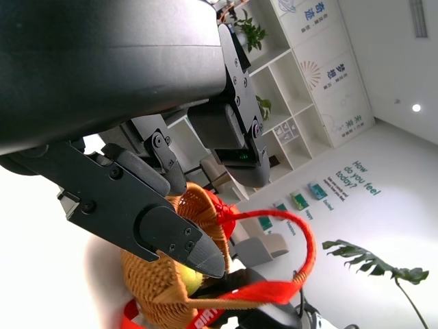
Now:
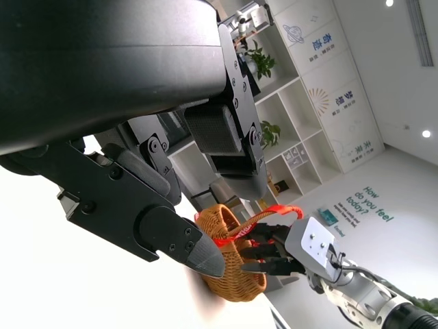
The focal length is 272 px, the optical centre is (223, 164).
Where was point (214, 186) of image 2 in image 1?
[204, 162]
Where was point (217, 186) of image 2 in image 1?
[207, 162]
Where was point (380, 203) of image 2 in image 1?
[368, 177]
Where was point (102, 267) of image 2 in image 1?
[68, 271]
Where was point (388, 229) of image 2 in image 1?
[375, 204]
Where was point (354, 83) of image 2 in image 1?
[347, 55]
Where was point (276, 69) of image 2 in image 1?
[267, 41]
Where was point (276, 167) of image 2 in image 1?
[267, 142]
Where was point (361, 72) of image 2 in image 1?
[354, 44]
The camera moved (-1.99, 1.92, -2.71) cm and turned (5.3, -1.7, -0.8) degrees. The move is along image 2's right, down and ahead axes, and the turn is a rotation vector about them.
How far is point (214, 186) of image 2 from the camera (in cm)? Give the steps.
Same point in image 1: (204, 162)
Lens distortion: small
Without the rotation = (204, 162) rotated by (-5.3, 1.7, 0.8) degrees = (212, 187)
Disparity in x = 212 - 214 = -2 px, too small to triangulate
Estimated depth ≈ 335.5 cm
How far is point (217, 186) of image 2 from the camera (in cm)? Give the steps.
Same point in image 1: (207, 162)
Lens distortion: small
Without the rotation = (207, 162) rotated by (-5.3, 1.7, 0.8) degrees = (215, 187)
Disparity in x = 215 - 217 = -2 px, too small to triangulate
Estimated depth ≈ 333.0 cm
